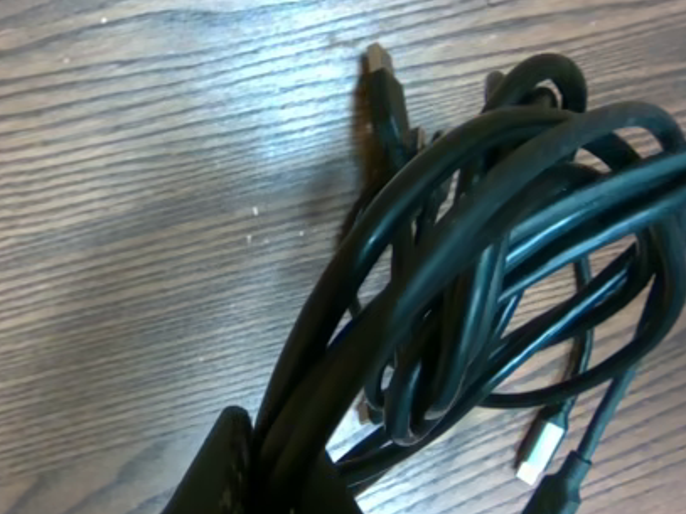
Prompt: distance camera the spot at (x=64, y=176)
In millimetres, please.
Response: 190 millimetres.

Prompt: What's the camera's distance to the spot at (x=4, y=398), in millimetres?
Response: 198 millimetres.

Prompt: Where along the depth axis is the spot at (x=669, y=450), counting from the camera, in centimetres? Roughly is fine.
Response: 26 centimetres.

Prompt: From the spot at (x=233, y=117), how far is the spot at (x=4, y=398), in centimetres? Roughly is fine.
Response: 14 centimetres.

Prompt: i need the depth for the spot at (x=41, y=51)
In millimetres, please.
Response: 182 millimetres.

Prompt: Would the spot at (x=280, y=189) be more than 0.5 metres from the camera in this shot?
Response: No.

